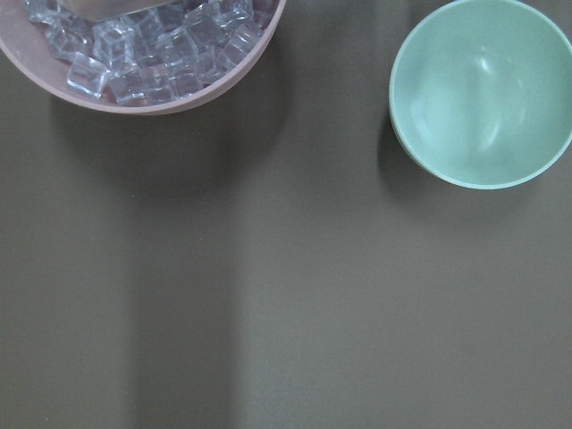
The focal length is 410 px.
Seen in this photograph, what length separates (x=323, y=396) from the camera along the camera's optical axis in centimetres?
34.3

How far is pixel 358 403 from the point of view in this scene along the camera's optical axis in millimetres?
343

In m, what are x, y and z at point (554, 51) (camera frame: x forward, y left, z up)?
(0.292, -0.190, 0.115)

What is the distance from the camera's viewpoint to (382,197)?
1.120 feet

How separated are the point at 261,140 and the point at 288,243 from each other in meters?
0.088

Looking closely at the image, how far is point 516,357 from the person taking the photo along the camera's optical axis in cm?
34.0

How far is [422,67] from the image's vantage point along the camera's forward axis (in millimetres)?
322

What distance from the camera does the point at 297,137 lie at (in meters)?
0.342

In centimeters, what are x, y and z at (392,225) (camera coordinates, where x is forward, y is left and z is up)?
(34.1, -8.7, -1.0)

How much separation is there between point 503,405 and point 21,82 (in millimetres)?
484

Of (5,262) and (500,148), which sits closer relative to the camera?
(500,148)

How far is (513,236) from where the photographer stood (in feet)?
1.115

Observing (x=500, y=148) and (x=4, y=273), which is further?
(x=4, y=273)

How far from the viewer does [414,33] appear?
0.933 ft

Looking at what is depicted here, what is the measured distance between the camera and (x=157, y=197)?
344mm

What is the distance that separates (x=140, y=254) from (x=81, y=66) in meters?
0.150

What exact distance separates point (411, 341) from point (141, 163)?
0.269 m

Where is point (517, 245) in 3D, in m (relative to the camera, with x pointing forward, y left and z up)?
(0.340, -0.189, -0.026)

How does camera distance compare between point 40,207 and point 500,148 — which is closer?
point 500,148

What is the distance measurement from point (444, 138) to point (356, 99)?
0.078 m

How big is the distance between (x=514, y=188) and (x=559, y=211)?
1.66 inches
